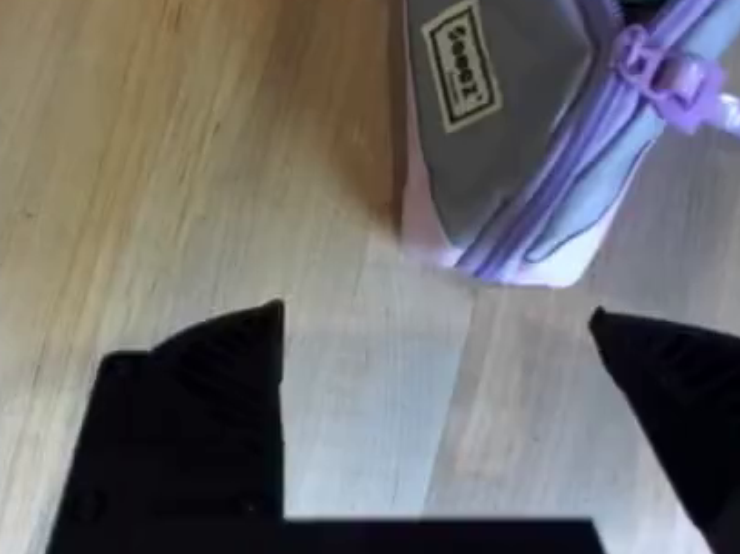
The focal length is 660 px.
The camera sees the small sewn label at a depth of 22.5 centimeters.
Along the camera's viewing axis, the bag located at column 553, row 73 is 19.3 centimeters out.
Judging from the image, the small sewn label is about 4.0 centimeters long.
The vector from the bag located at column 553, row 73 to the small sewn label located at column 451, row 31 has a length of 4.6 centimeters.
